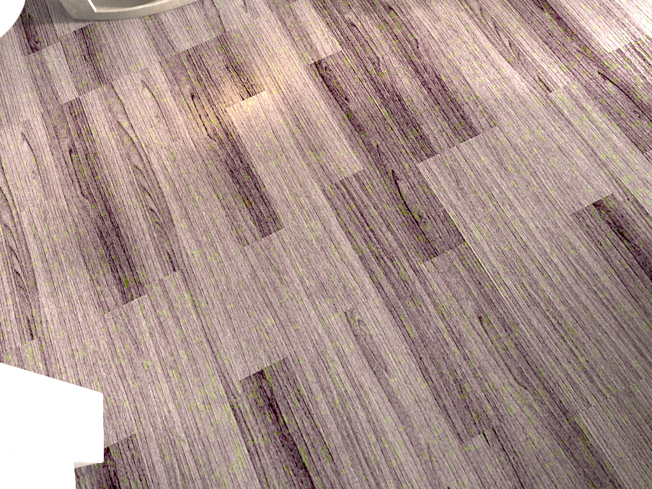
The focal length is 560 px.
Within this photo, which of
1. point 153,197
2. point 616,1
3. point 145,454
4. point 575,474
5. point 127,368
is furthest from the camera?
point 616,1

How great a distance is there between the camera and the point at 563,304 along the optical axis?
1.23m

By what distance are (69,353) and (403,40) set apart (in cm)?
118

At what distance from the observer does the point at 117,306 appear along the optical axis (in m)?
1.34

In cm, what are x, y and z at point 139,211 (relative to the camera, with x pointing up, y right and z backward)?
(3, -48, -144)

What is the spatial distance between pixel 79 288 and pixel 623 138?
1377 millimetres

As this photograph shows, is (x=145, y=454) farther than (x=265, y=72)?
No

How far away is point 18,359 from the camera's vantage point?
1.31 meters

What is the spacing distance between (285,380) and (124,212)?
0.61m

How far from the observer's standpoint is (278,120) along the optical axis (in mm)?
1513

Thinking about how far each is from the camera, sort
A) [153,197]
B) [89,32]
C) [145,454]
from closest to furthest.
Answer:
1. [145,454]
2. [153,197]
3. [89,32]

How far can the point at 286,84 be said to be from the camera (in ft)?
5.12

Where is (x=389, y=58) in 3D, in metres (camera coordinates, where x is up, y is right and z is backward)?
(0.45, 0.18, -1.56)

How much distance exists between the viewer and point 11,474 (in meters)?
0.81

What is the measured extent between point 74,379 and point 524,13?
1.50 m

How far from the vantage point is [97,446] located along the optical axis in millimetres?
1141

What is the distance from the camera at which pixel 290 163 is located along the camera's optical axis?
1.45m

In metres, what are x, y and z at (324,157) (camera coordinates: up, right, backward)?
(0.17, 0.00, -1.45)

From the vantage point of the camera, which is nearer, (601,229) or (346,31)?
(601,229)

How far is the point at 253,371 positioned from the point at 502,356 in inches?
21.2

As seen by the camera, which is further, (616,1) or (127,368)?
(616,1)

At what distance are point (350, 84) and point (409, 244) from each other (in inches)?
19.5

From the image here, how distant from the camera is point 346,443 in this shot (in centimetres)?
116
